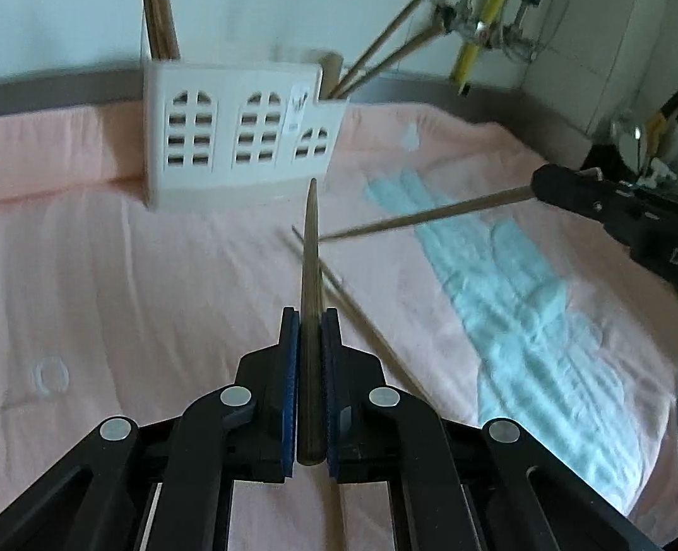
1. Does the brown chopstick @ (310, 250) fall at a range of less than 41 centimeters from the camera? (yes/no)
Yes
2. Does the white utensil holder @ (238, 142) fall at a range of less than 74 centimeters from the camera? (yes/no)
Yes
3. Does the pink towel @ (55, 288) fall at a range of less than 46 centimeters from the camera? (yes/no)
Yes
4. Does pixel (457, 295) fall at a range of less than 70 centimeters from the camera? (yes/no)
Yes
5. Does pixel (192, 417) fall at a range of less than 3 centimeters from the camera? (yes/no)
No
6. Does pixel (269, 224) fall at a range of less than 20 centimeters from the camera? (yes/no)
No
